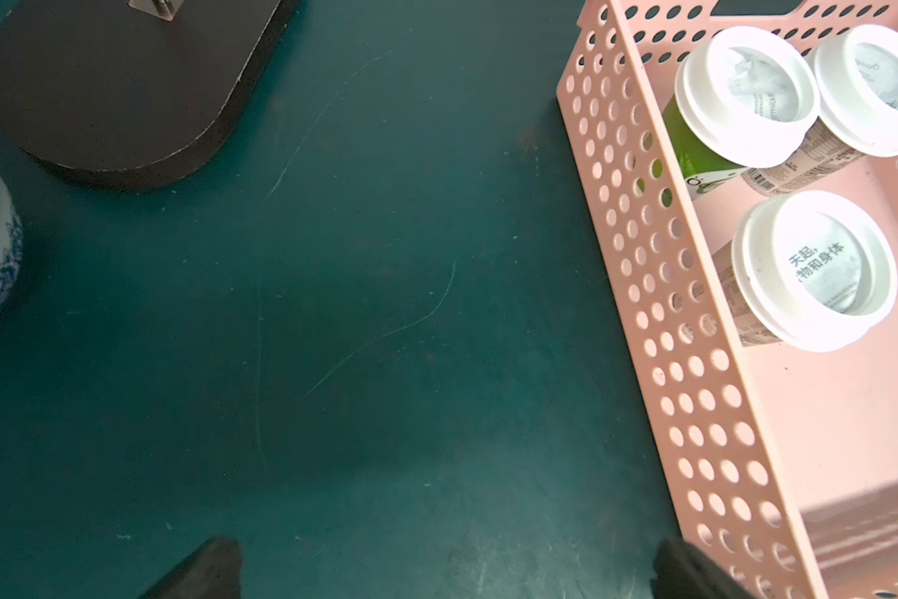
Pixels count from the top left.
| the basket at 882,428 forward offset from the jaw tips along the tool axis | 0.144 m |
| the basket at 882,428 horizontal side vs hand | Right |
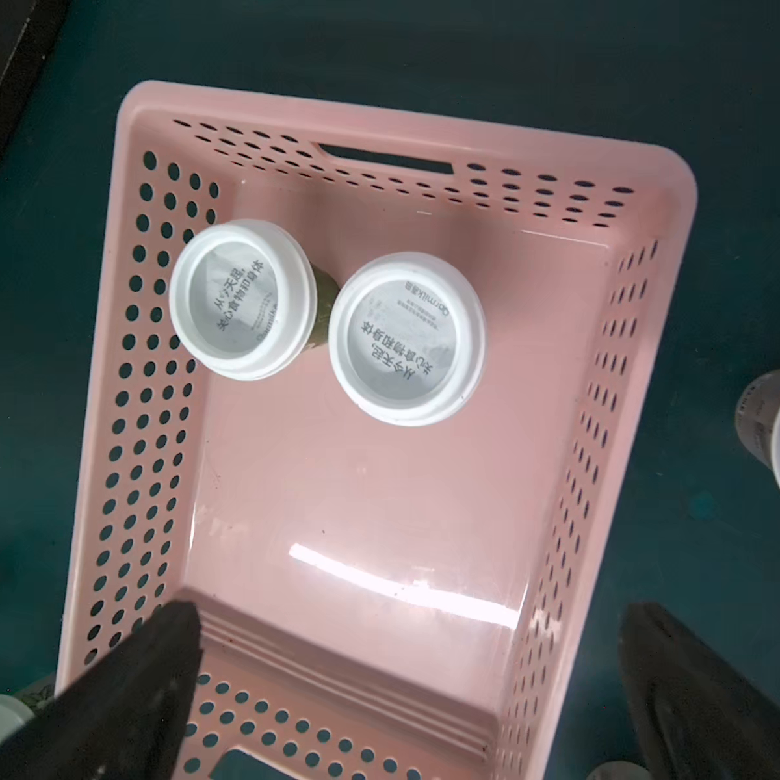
| the pink basket at 142,405 forward offset from the jaw tips along the tool axis | 0.150 m |
| the pink basket at 142,405 horizontal side vs hand | Left |
